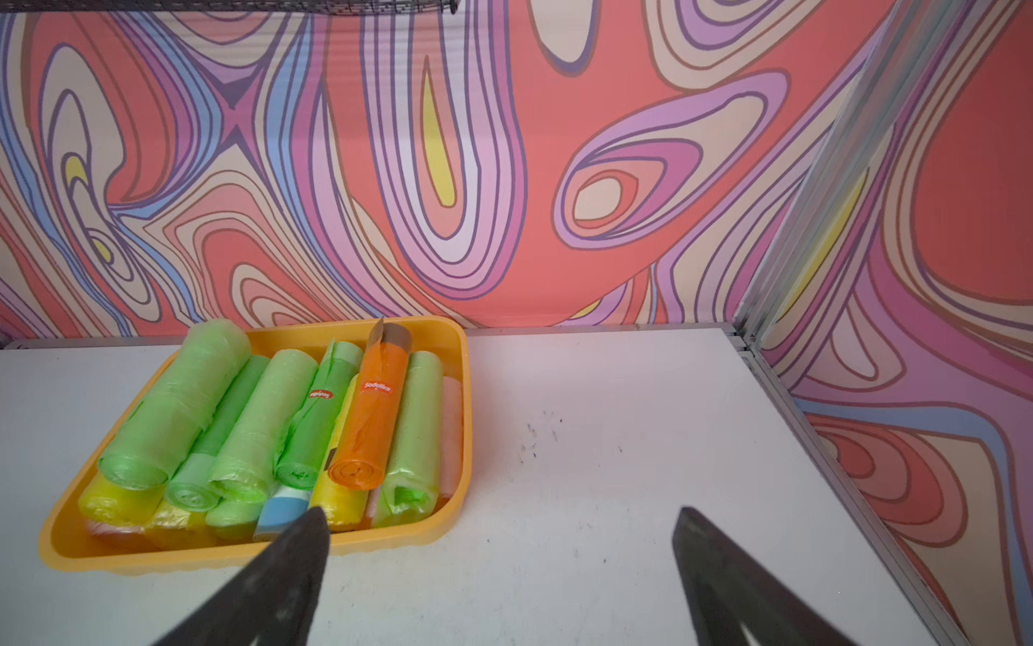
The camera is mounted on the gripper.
To grasp the orange roll seen at (356, 469), what opening width is needed?
(A) 40 mm
(B) 28 mm
(C) 57 mm
-> (A) 40 mm
longest dimension the orange roll seen at (356, 469)
(A) 89 mm
(B) 149 mm
-> (B) 149 mm
